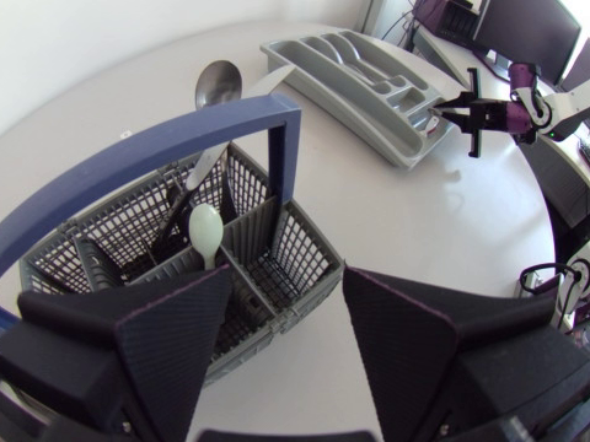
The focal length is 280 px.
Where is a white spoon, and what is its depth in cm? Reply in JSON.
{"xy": [205, 227], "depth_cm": 17.1}
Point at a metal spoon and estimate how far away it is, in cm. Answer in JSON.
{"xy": [218, 84], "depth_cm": 20.3}
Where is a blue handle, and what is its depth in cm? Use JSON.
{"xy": [138, 166], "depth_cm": 9.3}
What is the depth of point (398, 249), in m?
0.33
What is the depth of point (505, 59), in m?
0.91
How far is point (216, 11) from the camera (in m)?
0.61
